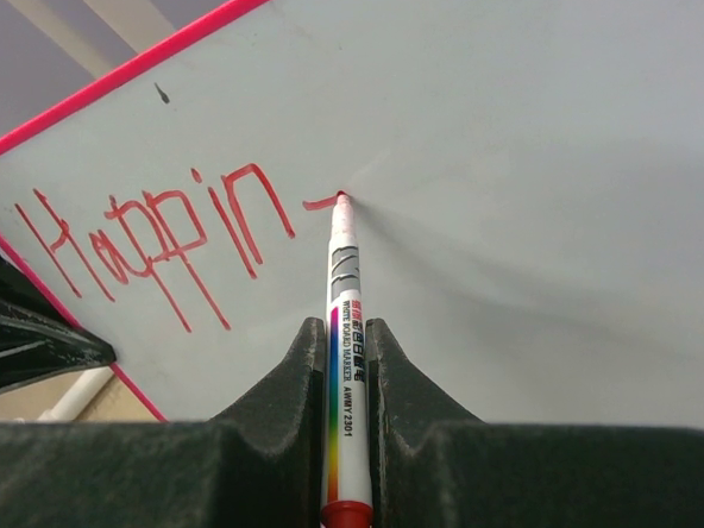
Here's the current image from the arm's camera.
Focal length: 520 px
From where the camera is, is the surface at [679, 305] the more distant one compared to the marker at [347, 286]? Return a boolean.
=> true
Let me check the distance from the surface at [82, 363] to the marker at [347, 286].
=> My estimate is 22.0 cm.
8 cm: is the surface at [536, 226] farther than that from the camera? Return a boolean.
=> true
